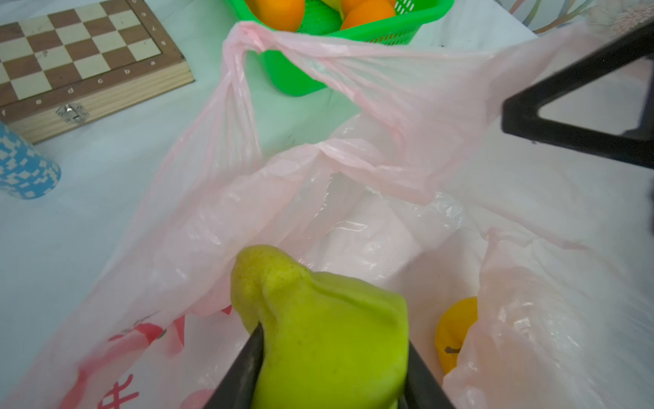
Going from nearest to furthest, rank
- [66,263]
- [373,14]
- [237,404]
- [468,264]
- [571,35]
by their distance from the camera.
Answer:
[237,404]
[571,35]
[66,263]
[468,264]
[373,14]

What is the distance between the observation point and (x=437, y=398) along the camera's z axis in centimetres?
6.3

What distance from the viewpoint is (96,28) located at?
275 mm

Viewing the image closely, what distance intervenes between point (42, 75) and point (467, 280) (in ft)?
1.520

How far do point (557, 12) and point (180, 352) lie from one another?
2.568 ft

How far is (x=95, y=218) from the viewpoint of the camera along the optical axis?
23.2 cm

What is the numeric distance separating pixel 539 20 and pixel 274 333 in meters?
0.739

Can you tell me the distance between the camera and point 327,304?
0.082 metres

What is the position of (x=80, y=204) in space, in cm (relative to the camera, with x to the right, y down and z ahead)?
(-22.7, -0.1, 23.4)

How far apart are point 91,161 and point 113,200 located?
49 millimetres

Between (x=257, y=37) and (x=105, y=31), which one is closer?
(x=257, y=37)

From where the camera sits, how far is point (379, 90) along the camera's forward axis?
140mm

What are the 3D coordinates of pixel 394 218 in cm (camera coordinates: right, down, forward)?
(7.4, 1.4, 27.9)

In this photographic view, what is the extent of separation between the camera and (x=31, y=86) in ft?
0.778

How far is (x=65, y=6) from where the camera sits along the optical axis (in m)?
0.317

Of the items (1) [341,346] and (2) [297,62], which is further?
(2) [297,62]

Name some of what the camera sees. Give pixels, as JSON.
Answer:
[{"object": "plastic bag", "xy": [361, 221]}]

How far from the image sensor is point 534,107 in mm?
116
